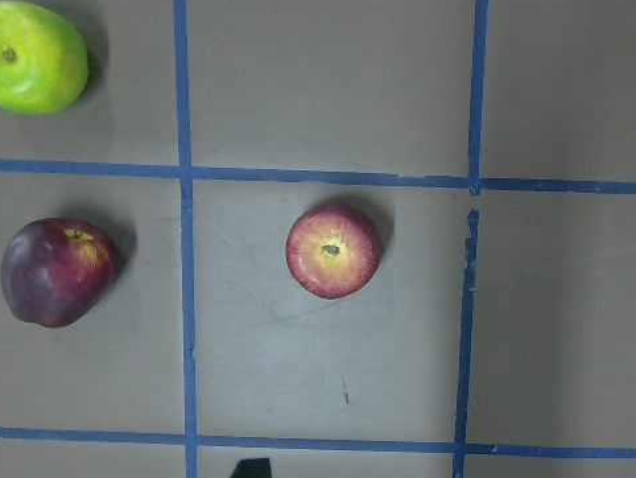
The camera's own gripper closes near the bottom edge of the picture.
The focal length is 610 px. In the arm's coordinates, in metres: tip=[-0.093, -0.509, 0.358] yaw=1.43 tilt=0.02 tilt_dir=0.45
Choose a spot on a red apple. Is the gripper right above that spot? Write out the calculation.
Red apple: pixel (58, 260)
Going straight down, the gripper lands at: (421, 262)
Gap right in the picture ~ -0.271 m
Gap up in the picture ~ 0.018 m
Picture right, in the arm's axes = (cos(yaw), sin(yaw)) = (cos(1.43), sin(1.43)) = (0.140, 0.990)
Picture up, in the arm's axes = (-sin(yaw), cos(yaw)) = (-0.990, 0.140)
Move = gap right * picture right + gap up * picture up = -0.271 * (0.140, 0.990) + 0.018 * (-0.990, 0.140) = (-0.056, -0.266) m
Goal = tip + move = (-0.093, -0.509) + (-0.056, -0.266) = (-0.149, -0.775) m
Distance to move = sqrt((-0.056)**2 + (-0.266)**2) = 0.272 m
Lined up (within 0.02 m)? 0.272 >= 0.02, so no
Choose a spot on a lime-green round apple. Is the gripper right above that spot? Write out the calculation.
Lime-green round apple: pixel (32, 48)
Going straight down, the gripper lands at: (421, 262)
Gap right in the picture ~ -0.276 m
Gap up in the picture ~ 0.171 m
Picture right, in the arm's axes = (cos(yaw), sin(yaw)) = (cos(1.43), sin(1.43)) = (0.140, 0.990)
Picture up, in the arm's axes = (-sin(yaw), cos(yaw)) = (-0.990, 0.140)
Move = gap right * picture right + gap up * picture up = -0.276 * (0.140, 0.990) + 0.171 * (-0.990, 0.140) = (-0.208, -0.249) m
Goal = tip + move = (-0.093, -0.509) + (-0.208, -0.249) = (-0.301, -0.758) m
Distance to move = sqrt((-0.208)**2 + (-0.249)**2) = 0.324 m
Lined up (within 0.02 m)? 0.324 >= 0.02, so no
